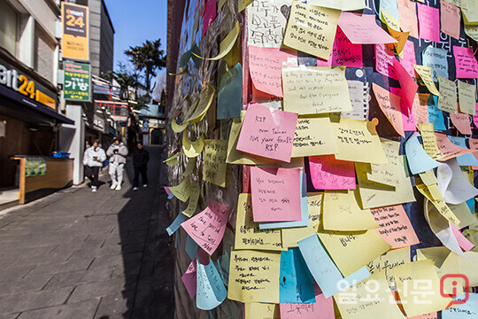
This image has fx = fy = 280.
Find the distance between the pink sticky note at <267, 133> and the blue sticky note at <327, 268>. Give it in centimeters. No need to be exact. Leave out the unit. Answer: 21
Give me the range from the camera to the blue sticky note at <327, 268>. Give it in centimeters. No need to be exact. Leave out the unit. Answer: 41
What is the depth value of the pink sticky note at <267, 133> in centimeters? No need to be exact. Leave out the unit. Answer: 40
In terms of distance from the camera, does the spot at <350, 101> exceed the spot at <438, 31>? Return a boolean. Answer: False
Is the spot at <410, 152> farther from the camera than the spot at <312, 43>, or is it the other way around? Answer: spot at <410, 152>
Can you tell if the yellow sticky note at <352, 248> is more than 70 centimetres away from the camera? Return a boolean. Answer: False
